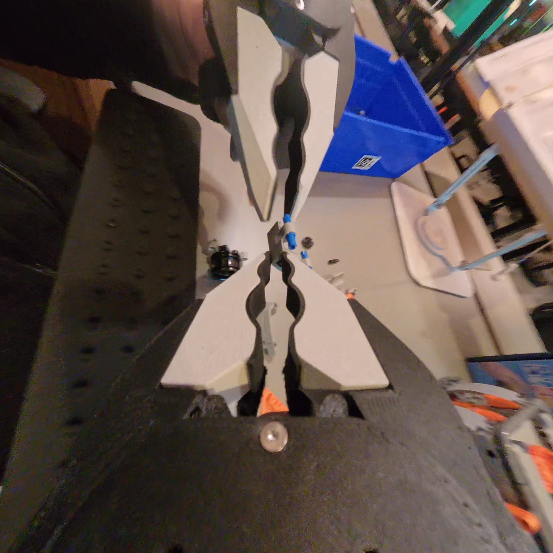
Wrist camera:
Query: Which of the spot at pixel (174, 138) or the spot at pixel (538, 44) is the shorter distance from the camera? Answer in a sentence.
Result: That would be the spot at pixel (174, 138).
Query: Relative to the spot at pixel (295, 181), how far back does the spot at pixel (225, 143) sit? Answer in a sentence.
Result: It's 0.17 meters farther away.
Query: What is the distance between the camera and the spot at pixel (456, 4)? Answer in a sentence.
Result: I'd estimate 2.04 meters.
